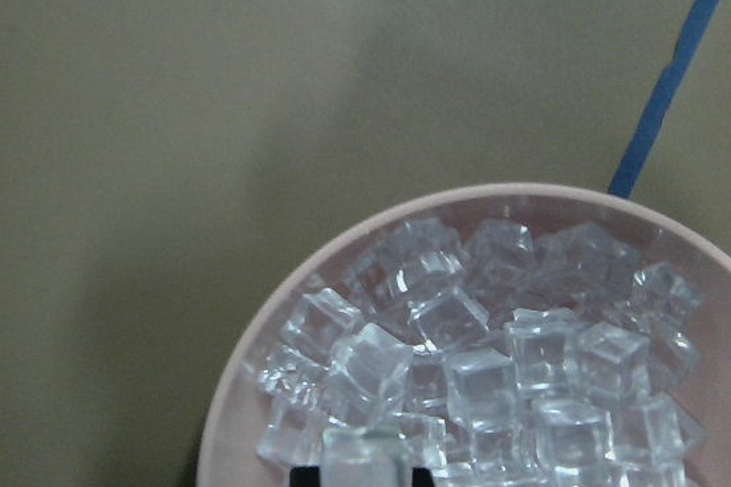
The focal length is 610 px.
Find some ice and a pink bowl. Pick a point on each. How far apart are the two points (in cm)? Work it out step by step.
Ice: pixel (323, 317), depth ~ 23.2 cm
Pink bowl: pixel (231, 467), depth ~ 21.6 cm
Offset across the image ~ 5.9 cm
Depth offset = 23.2 - 21.6 = 1.6 cm
Distance = sqrt(offset across the image**2 + depth offset**2) = sqrt(5.9**2 + 1.6**2) = 6.1 cm
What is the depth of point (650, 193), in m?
0.282
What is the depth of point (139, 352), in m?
0.291
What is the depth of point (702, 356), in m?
0.228
